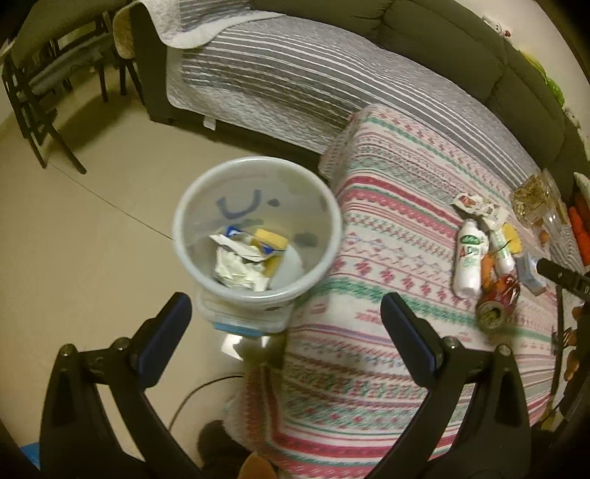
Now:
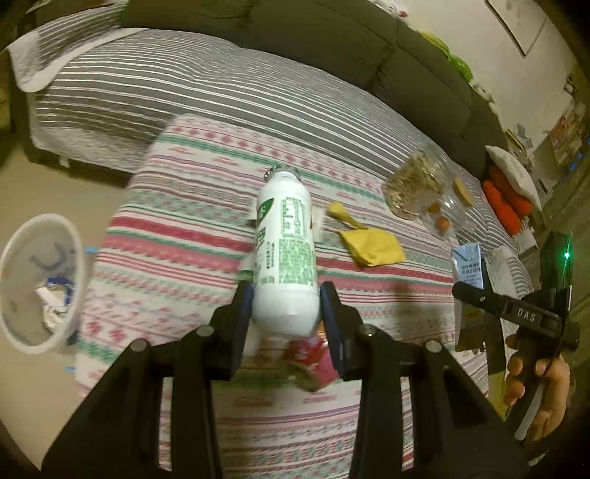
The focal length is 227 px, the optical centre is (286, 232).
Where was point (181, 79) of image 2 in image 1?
[366, 70]
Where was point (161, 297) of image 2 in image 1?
[416, 247]
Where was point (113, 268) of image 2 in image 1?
[374, 217]
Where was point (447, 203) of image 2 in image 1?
[550, 218]
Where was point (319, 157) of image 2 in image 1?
[475, 163]
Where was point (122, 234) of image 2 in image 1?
[376, 191]
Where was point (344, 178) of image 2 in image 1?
[490, 184]
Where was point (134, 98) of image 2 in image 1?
[323, 77]
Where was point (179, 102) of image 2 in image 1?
[369, 92]
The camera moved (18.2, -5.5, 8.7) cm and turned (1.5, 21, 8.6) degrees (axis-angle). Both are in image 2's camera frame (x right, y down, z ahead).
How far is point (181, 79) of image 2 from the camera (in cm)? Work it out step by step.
In image 1: (366, 70)
Lens distortion: too large to triangulate
Depth by eye ≈ 34.4 cm
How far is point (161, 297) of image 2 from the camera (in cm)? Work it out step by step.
In image 1: (416, 247)
Lens distortion: too large to triangulate
Depth by eye ≈ 19.1 cm
